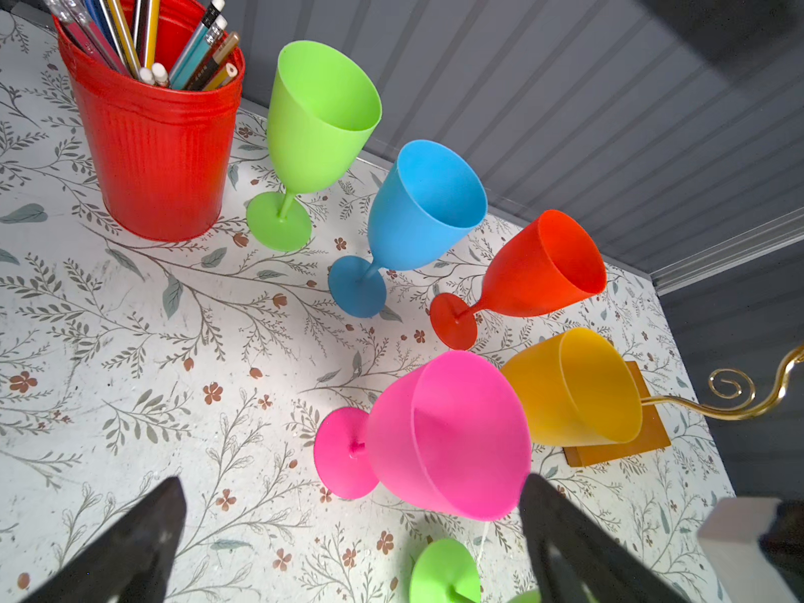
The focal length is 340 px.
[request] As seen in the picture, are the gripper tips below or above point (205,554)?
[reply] above
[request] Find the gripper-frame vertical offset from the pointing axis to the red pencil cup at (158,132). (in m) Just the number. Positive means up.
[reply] 0.081
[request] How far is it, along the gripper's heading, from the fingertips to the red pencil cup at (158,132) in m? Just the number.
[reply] 0.187
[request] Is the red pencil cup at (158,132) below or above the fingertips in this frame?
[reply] above
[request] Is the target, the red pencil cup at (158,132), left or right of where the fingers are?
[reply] left
